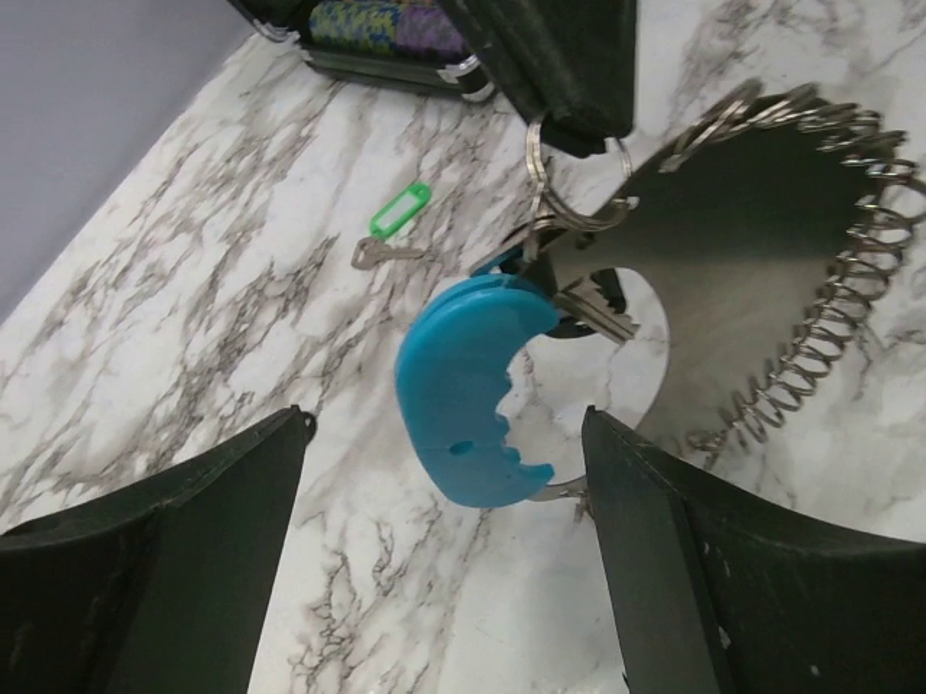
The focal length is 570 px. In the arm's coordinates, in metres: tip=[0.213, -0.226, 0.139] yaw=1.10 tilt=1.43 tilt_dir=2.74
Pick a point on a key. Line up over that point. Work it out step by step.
Key: pixel (371, 252)
Going straight down, the gripper lands at: (442, 425)
Gap right in the picture ≈ -0.112 m
Gap up in the picture ≈ 0.187 m
Picture right, in the arm's axes = (cos(yaw), sin(yaw)) = (cos(1.10), sin(1.10)) = (0.454, 0.891)
Picture up, in the arm's axes = (-sin(yaw), cos(yaw)) = (-0.891, 0.454)
Move = gap right × picture right + gap up × picture up = -0.112 × (0.454, 0.891) + 0.187 × (-0.891, 0.454) = (-0.217, -0.015) m
Target = tip + move = (0.213, -0.226) + (-0.217, -0.015) = (-0.004, -0.241) m
Distance to move = √((-0.217)² + (-0.015)²) = 0.218 m
Lined up before the move (within 0.02 m)? 0.218 ≥ 0.02, so no
